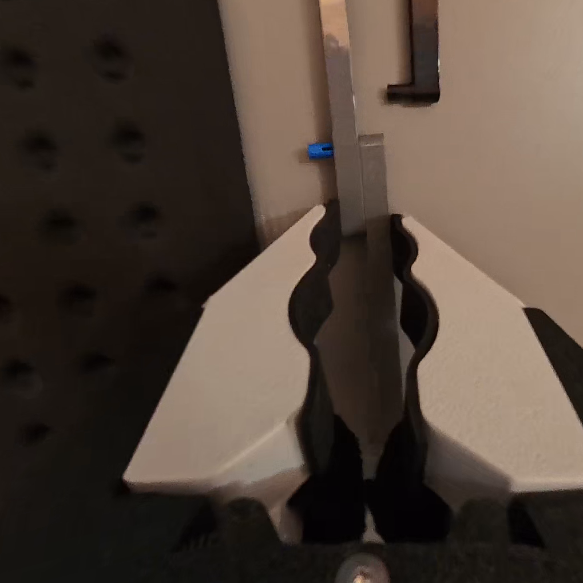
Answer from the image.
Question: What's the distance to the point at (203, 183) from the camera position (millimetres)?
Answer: approximately 139 mm

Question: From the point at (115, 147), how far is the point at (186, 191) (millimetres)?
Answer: approximately 21 mm

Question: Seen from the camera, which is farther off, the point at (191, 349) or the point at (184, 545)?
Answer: the point at (191, 349)

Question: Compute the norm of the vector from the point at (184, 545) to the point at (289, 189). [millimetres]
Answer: approximately 113 mm

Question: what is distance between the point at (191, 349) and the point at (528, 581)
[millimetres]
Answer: approximately 64 mm

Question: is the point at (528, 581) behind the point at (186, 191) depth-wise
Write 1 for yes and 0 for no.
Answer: 0

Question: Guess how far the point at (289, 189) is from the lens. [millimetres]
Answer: approximately 153 mm

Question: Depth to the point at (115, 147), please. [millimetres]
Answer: approximately 136 mm

